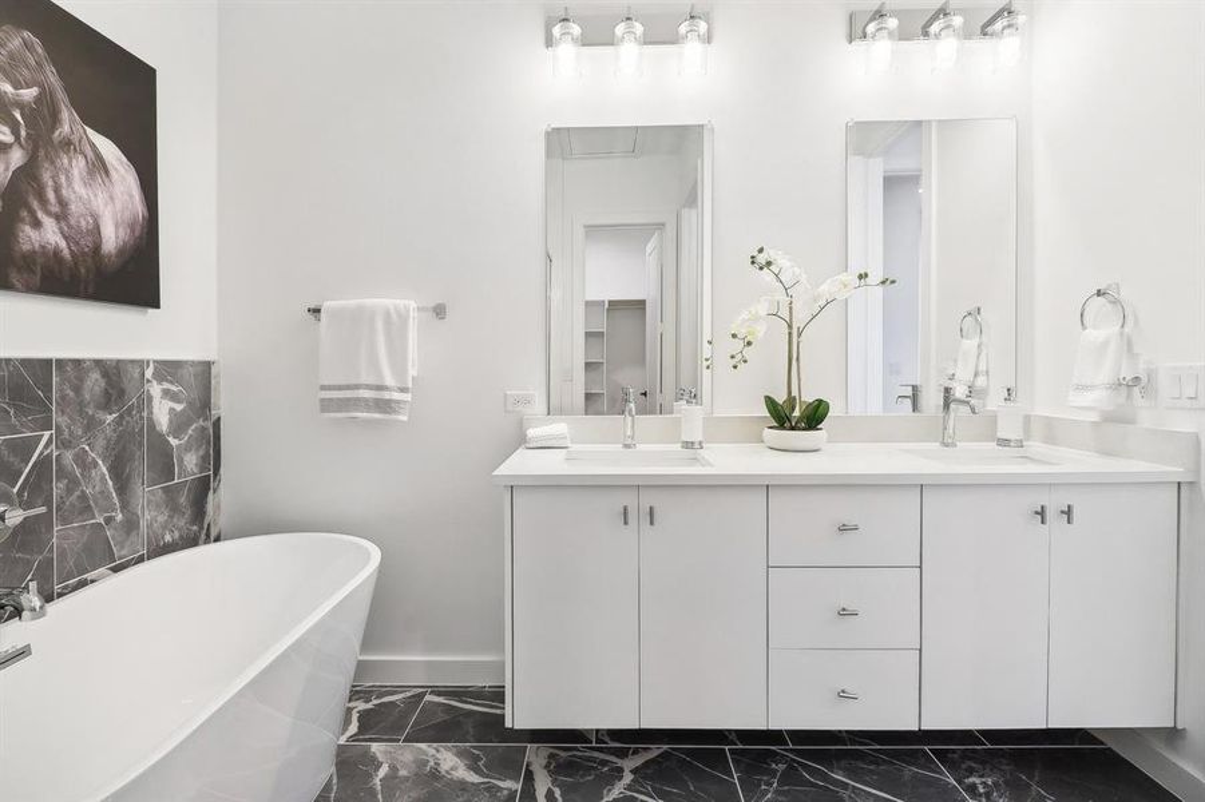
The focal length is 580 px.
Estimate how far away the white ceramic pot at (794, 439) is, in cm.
184.8
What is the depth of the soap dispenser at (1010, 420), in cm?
188.4
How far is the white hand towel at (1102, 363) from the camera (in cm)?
160.3
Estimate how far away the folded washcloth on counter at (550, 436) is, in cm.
189.8
